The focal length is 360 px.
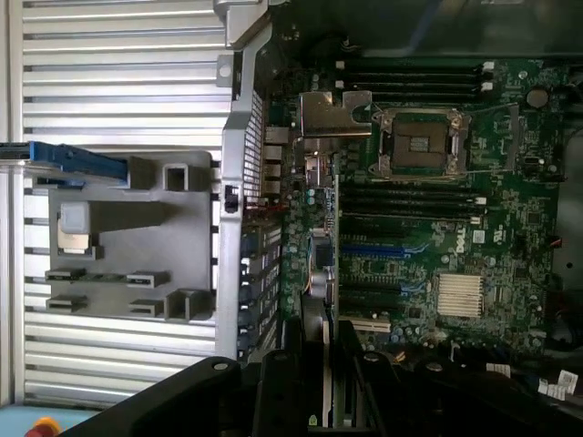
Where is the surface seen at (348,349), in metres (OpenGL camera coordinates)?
(0.019, -0.042, -0.119)

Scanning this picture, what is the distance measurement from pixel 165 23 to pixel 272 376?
18.34 inches

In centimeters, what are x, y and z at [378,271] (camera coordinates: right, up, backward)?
(9.6, -5.4, -39.2)

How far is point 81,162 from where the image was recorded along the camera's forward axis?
33.6 cm

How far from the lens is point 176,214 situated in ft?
1.436

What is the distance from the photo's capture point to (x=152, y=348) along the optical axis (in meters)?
0.453

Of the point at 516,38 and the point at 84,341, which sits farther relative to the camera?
the point at 84,341

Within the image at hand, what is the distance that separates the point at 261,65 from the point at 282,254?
201 mm

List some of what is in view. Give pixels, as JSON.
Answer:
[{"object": "gpu", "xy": [331, 273]}]

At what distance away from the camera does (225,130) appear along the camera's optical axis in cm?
25.4

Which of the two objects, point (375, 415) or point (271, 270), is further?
point (271, 270)

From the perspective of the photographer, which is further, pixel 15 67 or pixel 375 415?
pixel 15 67

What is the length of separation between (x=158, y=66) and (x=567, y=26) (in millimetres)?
422

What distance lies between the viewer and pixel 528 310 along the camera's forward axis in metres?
0.371

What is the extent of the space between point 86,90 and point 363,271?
41.4cm

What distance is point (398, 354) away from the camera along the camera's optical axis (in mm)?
363

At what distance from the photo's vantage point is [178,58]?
43.4 centimetres

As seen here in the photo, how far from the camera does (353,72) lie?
1.248 ft
